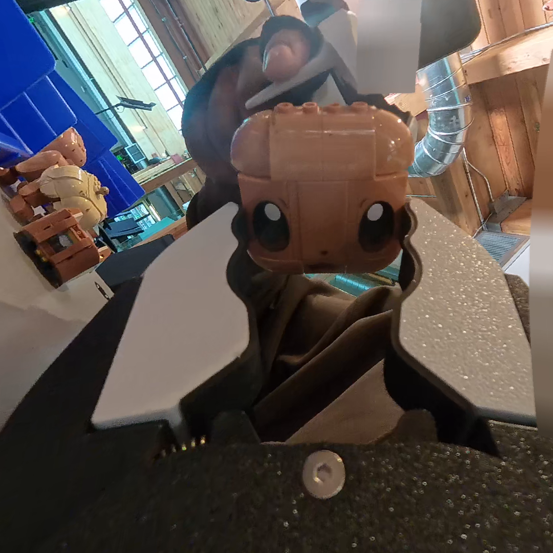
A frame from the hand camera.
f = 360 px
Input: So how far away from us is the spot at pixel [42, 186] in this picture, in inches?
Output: 16.4
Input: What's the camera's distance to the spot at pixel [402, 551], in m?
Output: 0.046
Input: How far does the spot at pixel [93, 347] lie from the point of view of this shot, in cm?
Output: 8.1
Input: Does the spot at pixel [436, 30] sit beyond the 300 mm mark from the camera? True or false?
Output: false
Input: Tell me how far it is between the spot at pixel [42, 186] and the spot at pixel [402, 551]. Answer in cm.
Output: 47.1
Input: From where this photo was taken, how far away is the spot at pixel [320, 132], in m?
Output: 0.104
